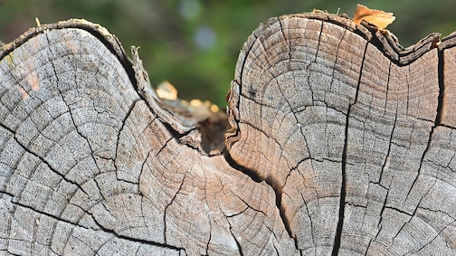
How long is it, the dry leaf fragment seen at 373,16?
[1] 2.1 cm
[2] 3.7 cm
[1]

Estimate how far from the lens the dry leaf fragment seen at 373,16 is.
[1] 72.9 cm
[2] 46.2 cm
[2]

